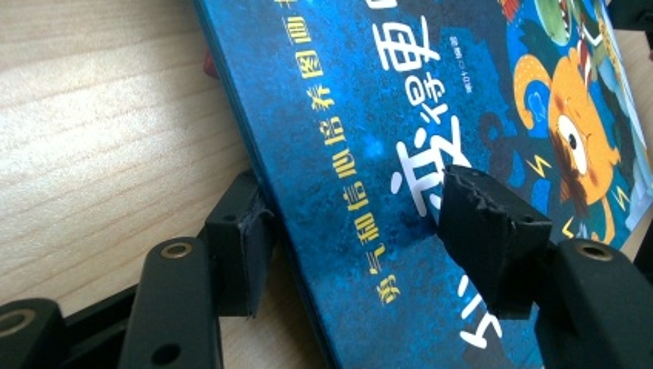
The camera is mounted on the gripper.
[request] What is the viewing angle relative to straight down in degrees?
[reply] 33
